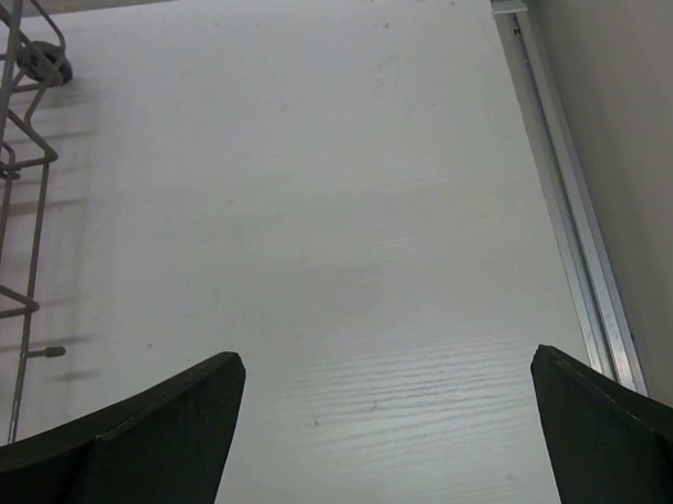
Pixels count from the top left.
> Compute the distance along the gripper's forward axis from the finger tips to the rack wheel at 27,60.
Approximately 12.1 in.
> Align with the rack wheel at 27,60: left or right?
Left.
